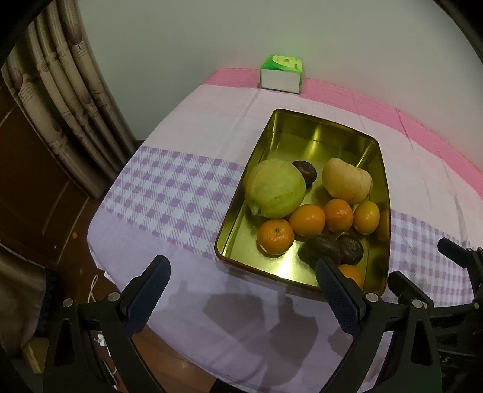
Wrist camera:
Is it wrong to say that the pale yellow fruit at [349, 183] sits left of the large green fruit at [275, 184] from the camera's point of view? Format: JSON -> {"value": "yes"}
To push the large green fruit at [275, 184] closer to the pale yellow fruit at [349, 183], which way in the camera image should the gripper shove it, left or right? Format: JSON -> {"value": "right"}
